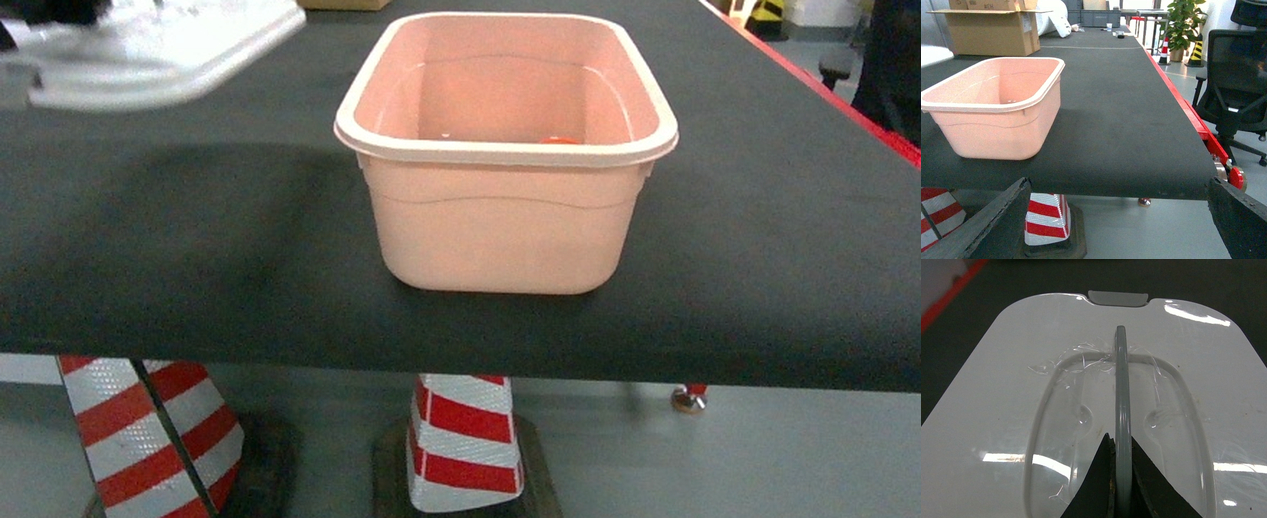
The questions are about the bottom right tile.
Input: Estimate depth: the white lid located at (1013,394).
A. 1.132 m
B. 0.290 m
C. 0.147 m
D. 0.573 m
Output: C.
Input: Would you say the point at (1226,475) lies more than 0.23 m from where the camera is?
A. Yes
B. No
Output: B.
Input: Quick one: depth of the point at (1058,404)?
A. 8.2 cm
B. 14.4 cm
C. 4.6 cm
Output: B.
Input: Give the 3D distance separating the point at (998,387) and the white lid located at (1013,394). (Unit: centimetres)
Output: 1.4 cm
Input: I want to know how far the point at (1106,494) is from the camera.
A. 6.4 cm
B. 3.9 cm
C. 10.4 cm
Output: A.
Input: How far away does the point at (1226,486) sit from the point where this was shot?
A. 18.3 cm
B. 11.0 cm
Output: B.
